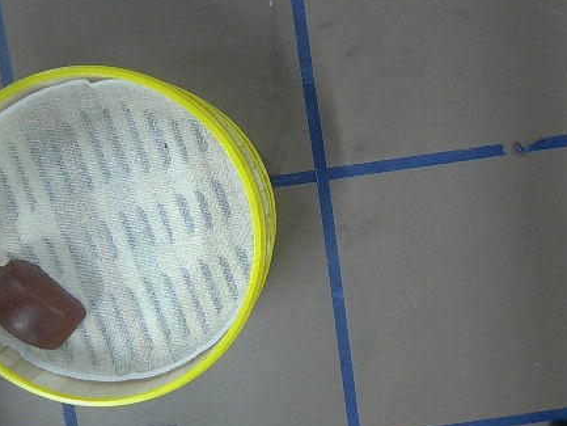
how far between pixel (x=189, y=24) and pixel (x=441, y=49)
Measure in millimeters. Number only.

207

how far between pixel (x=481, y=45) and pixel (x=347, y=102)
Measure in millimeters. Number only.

120

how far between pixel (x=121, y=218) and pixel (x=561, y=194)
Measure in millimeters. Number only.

357

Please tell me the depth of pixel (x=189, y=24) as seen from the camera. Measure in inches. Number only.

19.5

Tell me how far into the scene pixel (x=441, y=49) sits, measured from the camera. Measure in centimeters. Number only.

49.1

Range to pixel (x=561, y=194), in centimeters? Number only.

50.2

